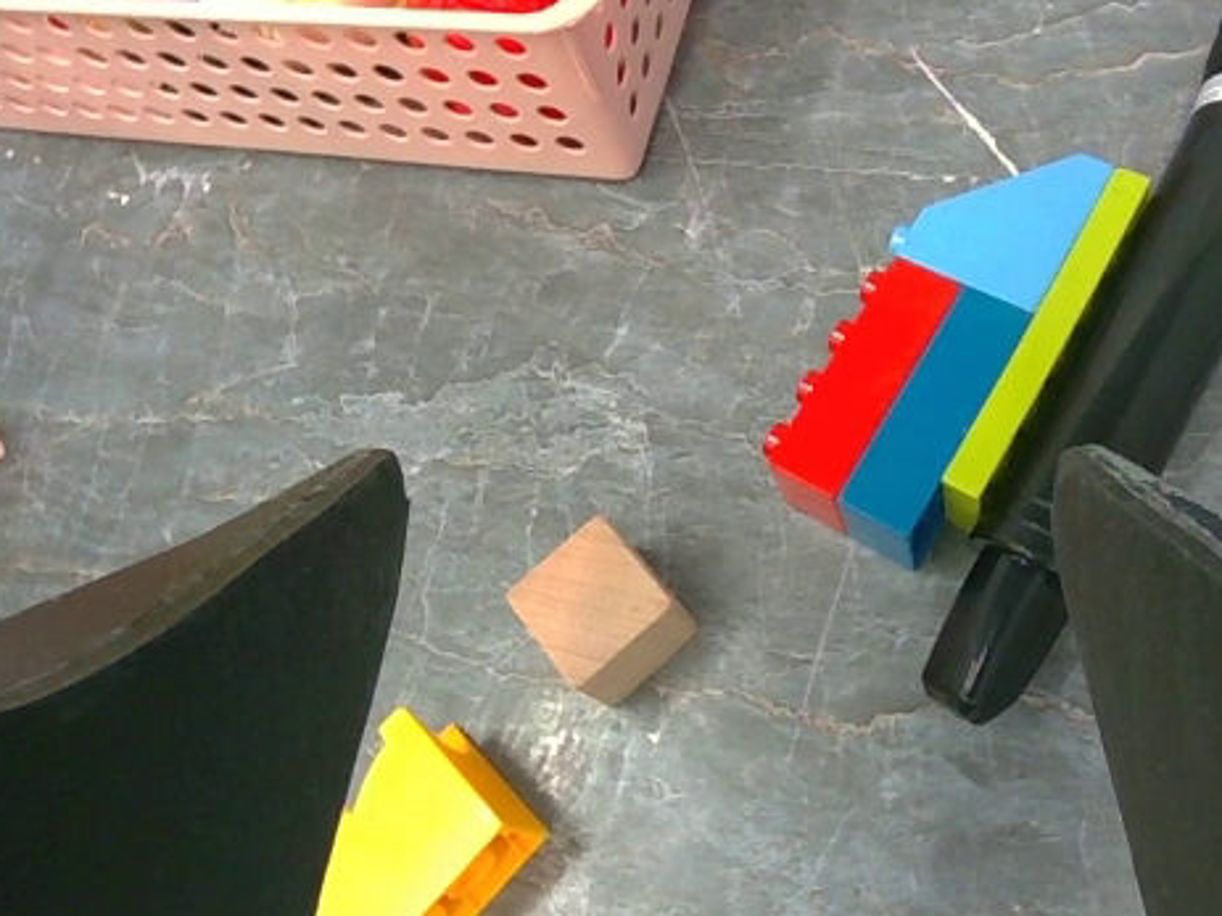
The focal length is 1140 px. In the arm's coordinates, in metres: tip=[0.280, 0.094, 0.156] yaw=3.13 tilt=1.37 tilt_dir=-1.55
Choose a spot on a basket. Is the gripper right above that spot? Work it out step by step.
Basket: at (413, 85)
Spot straight below the gripper: (839, 684)
Error right in the picture ≈ -0.109 m
Error up in the picture ≈ 0.159 m
Picture right, in the arm's axes = (cos(yaw), sin(yaw)) = (cos(3.13), sin(3.13)) = (-1.000, 0.012)
Picture up, in the arm's axes = (-sin(yaw), cos(yaw)) = (-0.012, -1.000)
Move = error right * picture right + error up * picture up = -0.109 * (-1.000, 0.012) + 0.159 * (-0.012, -1.000) = (0.107, -0.160) m
Target = tip + move = (0.280, 0.094) + (0.107, -0.160) = (0.387, -0.066) m
Length of the move = sqrt(0.107^2 + (-0.160)^2) = 0.192 m
Lined up (within 0.02 m)? 0.192 >= 0.02, so no
